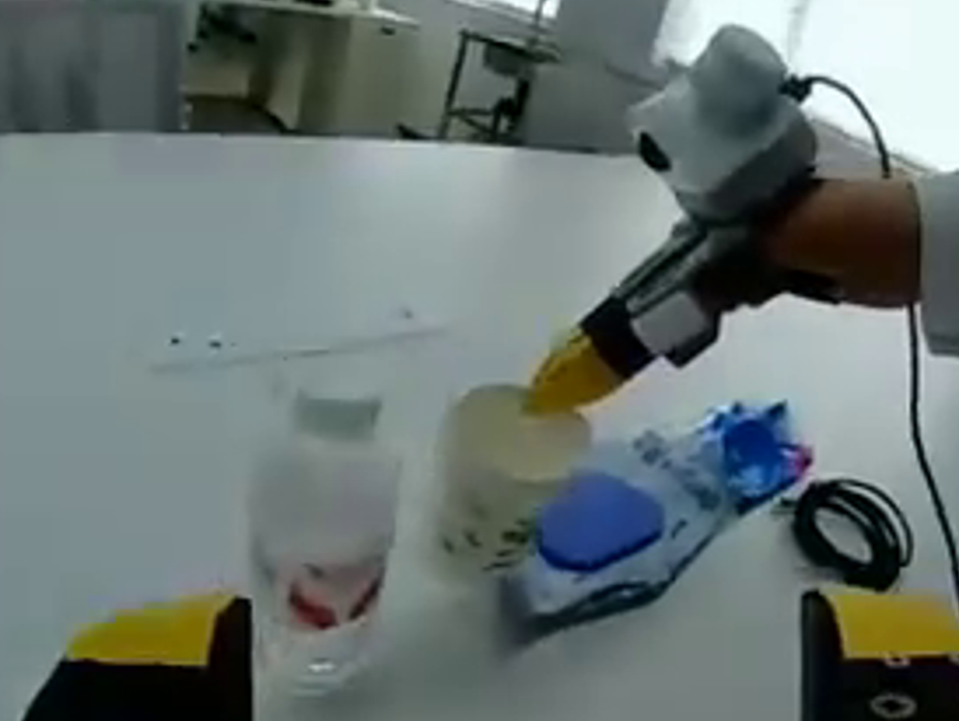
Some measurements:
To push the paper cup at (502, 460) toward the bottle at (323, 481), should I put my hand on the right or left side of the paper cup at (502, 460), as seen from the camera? right
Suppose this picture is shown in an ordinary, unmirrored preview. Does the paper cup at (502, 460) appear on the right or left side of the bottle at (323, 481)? right
